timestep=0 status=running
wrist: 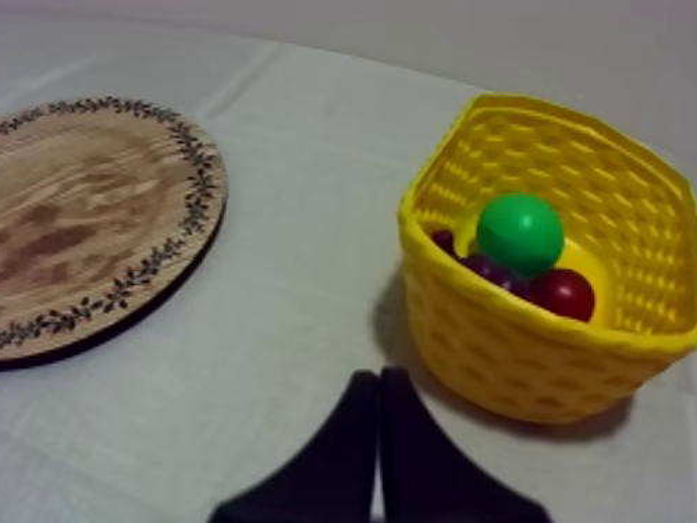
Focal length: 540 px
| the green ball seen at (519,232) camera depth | 34.7 cm. |
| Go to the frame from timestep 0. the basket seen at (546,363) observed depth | 24.4 cm. |
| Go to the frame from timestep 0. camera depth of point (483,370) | 27.4 cm. |
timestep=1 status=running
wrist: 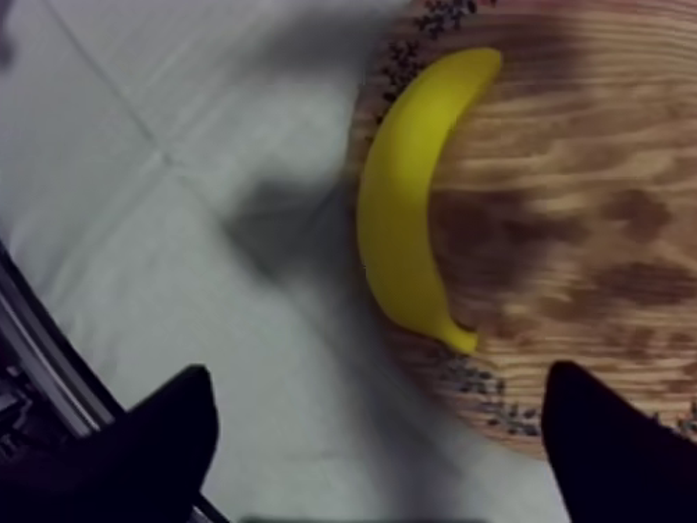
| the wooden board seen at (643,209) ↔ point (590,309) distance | 6.0 cm. |
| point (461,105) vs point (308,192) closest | Point (461,105). |
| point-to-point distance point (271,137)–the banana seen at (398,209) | 8.7 cm. |
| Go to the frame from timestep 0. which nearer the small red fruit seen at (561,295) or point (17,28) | The small red fruit seen at (561,295). |
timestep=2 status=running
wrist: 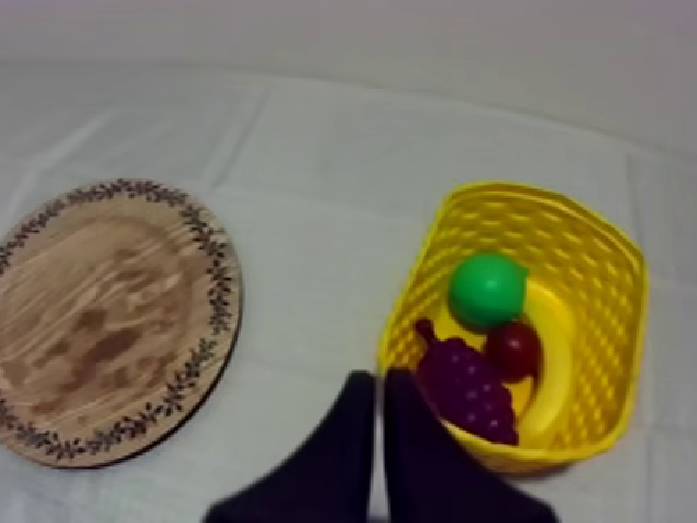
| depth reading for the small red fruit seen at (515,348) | 40.6 cm. |
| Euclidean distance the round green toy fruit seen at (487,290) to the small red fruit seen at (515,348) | 5.1 cm. |
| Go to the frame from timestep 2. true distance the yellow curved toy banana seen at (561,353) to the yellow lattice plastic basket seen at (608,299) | 6.2 cm. |
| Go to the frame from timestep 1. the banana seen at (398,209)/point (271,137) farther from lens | Point (271,137). |
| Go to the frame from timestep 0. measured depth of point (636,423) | 30.5 cm. |
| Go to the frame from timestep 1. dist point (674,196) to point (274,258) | 21.4 cm. |
